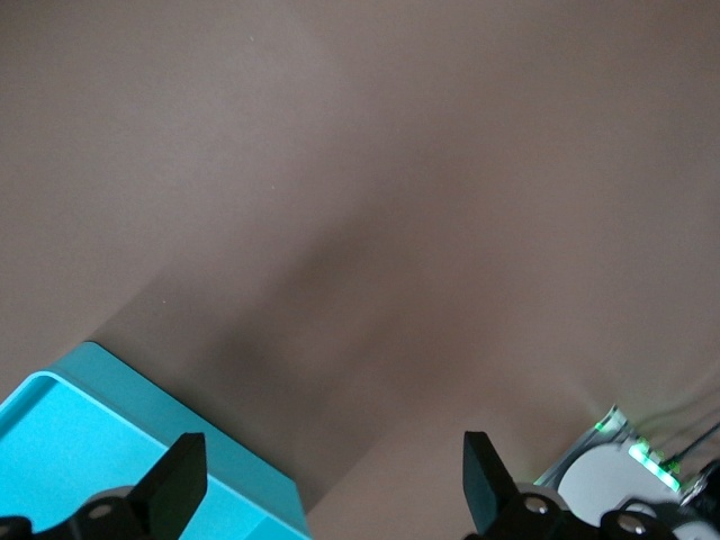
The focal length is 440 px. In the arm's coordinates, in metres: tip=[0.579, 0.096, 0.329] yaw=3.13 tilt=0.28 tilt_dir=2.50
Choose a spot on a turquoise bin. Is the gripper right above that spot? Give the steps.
Turquoise bin: pixel (86, 426)
Where the gripper would land: (285, 259)
Error right in the picture ≈ -0.224 m
Error up in the picture ≈ -0.168 m
Picture right, in the arm's axes = (cos(yaw), sin(yaw)) = (cos(3.13), sin(3.13)) = (-1.000, 0.012)
Picture up, in the arm's axes = (-sin(yaw), cos(yaw)) = (-0.012, -1.000)
Move = error right * picture right + error up * picture up = -0.224 * (-1.000, 0.012) + (-0.168) * (-0.012, -1.000) = (0.226, 0.165) m
New position = tip + move = (0.579, 0.096) + (0.226, 0.165) = (0.805, 0.261) m
Distance to move = sqrt(0.226^2 + 0.165^2) = 0.280 m
Lined up (within 0.02 m)? 0.280 >= 0.02, so no
